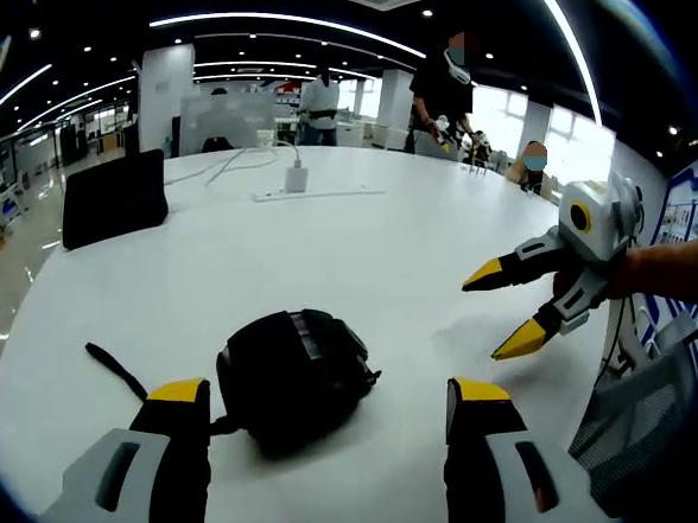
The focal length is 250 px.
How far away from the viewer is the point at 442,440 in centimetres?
15.1

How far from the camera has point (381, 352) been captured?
218 mm

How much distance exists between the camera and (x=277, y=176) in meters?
0.607

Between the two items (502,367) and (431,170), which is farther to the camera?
(431,170)

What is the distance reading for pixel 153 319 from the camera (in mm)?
196

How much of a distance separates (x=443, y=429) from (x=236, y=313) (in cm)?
21.8

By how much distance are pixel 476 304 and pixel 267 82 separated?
22.956 ft

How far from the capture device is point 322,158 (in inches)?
33.35

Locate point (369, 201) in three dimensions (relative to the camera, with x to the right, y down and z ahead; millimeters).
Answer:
(46, -132, 537)

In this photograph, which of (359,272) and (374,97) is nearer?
(359,272)

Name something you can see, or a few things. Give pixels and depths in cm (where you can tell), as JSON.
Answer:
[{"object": "thin black strap", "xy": [114, 369]}, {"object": "tape measure", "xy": [292, 374], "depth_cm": 10.3}]

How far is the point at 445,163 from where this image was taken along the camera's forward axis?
132.6 centimetres

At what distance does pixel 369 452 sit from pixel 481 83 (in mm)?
7084

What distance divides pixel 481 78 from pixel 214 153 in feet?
21.613

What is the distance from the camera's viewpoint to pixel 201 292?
242 millimetres

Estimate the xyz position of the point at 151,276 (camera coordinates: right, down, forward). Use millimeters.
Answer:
(-247, 18, 243)

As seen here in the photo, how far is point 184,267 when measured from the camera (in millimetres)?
269

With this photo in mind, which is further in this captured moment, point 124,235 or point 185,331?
point 124,235
